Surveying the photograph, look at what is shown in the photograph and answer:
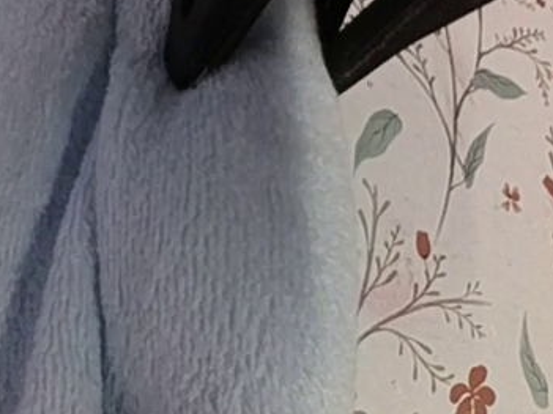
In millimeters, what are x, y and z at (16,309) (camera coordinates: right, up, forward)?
(-52, -21, 98)

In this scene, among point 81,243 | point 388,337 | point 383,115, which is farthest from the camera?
point 383,115

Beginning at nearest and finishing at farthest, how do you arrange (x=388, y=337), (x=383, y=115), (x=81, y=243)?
(x=81, y=243) < (x=388, y=337) < (x=383, y=115)

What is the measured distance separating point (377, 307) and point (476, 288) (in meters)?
0.037

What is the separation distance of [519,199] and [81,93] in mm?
144

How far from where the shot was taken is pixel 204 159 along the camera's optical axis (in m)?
0.096

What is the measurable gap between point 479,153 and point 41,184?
13.7 cm

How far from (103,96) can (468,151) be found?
0.385 ft

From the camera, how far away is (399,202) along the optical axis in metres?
0.154

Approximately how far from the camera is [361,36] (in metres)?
0.111

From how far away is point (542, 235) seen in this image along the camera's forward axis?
0.173 metres

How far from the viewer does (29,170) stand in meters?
0.107

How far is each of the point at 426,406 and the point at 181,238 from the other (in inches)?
3.48

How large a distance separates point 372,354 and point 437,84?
0.095 metres

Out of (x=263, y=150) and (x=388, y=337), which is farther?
(x=388, y=337)

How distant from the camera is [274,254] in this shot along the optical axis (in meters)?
0.090

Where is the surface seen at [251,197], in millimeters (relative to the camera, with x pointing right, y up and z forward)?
(-4, 2, 93)

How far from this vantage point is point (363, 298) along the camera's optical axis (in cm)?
14.0

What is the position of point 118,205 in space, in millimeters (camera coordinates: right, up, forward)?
(-30, 0, 98)

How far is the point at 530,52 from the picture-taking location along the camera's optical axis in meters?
0.205

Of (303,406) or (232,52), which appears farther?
(232,52)

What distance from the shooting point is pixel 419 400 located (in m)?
0.137
